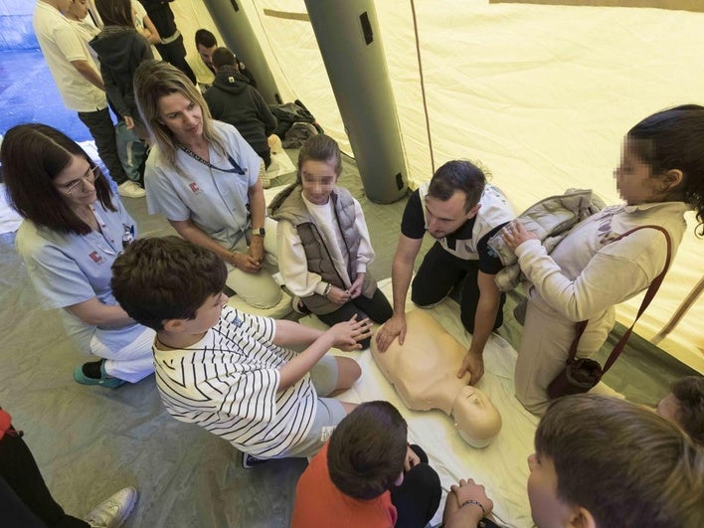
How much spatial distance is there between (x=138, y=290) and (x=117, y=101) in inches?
91.9

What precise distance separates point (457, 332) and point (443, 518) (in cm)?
72

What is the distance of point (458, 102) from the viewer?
1605 mm

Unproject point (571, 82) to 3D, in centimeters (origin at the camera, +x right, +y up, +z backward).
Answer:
(70, 58, -115)

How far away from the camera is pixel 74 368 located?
1.67m

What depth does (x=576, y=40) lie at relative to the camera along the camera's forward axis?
109 cm

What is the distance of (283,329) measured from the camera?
1.12 meters

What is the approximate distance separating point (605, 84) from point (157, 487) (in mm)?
1945

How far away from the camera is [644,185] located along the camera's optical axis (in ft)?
2.54

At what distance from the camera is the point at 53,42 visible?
7.34 feet

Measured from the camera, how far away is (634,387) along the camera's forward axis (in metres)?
1.28

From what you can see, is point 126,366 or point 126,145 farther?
point 126,145

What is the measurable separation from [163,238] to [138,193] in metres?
2.47

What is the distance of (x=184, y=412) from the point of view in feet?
2.82

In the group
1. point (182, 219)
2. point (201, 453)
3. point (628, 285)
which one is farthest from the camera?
point (182, 219)

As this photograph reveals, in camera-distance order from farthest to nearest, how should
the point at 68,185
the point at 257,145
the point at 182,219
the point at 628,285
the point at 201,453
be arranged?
1. the point at 257,145
2. the point at 182,219
3. the point at 201,453
4. the point at 68,185
5. the point at 628,285

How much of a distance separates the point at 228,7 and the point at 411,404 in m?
3.48

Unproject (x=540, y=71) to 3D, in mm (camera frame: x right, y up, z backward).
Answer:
(635, 650, -1212)

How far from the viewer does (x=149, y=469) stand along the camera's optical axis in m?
1.29

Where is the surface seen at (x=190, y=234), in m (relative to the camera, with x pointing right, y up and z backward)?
(-0.72, 0.13, -1.61)

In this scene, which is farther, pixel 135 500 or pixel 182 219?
pixel 182 219

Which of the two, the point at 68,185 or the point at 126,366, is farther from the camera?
the point at 126,366

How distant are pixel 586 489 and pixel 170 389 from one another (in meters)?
0.78
